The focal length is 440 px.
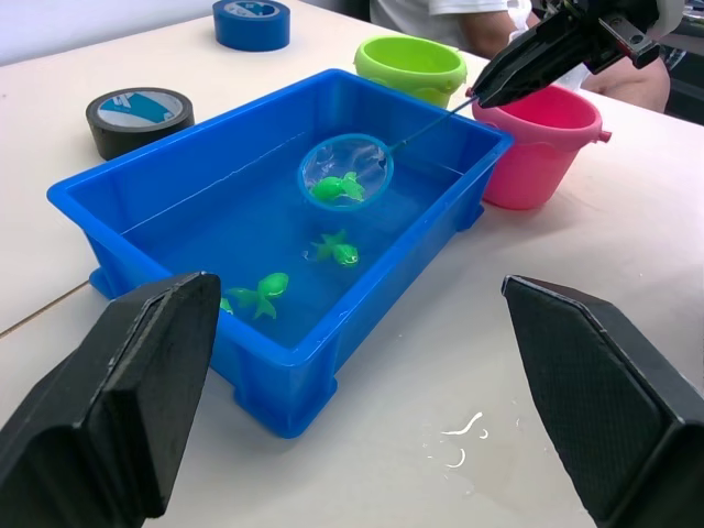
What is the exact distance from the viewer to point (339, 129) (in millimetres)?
445

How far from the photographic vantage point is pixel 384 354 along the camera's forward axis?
0.931 ft

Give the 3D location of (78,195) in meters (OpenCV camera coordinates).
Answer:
(-0.163, -0.040, 0.255)

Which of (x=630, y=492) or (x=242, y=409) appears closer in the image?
(x=630, y=492)

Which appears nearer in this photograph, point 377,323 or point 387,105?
point 377,323

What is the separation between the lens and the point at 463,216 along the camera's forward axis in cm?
35.8

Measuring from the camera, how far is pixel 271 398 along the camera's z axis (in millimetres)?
221

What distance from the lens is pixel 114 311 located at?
0.070 m

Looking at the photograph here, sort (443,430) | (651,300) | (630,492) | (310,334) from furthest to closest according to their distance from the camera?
(651,300)
(443,430)
(310,334)
(630,492)

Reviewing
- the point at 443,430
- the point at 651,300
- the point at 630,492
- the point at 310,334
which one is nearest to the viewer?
the point at 630,492

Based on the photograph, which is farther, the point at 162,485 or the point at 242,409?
the point at 242,409

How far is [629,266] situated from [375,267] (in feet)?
0.954

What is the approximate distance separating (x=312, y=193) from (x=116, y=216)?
134mm

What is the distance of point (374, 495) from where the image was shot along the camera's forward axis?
223mm

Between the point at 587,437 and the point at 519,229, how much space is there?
361 millimetres

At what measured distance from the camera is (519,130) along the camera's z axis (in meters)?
0.343

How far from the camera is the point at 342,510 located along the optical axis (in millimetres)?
215

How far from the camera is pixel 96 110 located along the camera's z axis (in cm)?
39.6

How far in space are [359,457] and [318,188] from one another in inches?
7.28

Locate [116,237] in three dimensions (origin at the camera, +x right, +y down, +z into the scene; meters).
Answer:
(-0.122, -0.013, 0.223)

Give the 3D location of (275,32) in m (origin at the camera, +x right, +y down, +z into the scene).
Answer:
(-0.118, -0.357, 0.665)

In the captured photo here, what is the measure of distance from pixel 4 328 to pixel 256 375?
0.180m

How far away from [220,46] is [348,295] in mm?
614
